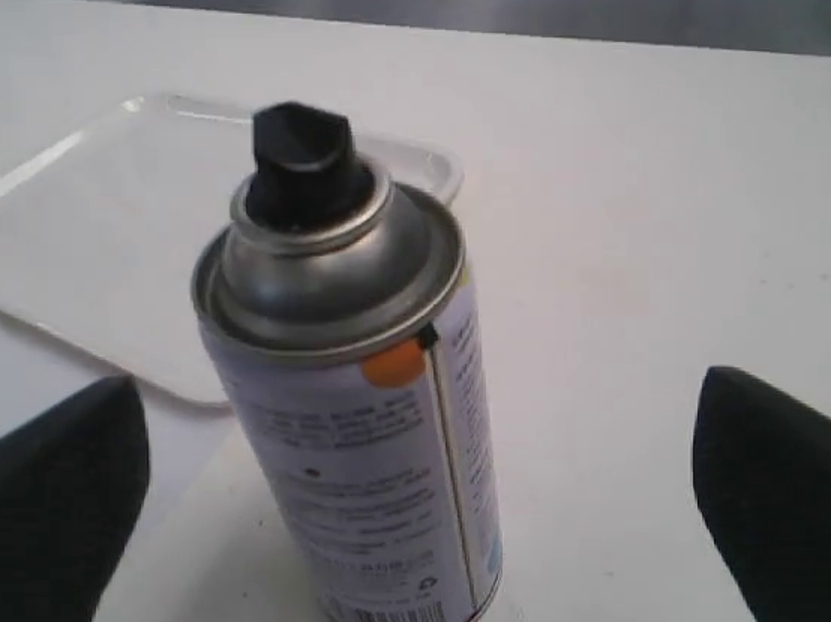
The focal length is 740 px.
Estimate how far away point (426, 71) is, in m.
0.517
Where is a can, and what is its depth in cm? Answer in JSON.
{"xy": [366, 444], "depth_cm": 15.0}
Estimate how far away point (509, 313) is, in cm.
32.8
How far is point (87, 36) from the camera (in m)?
0.612
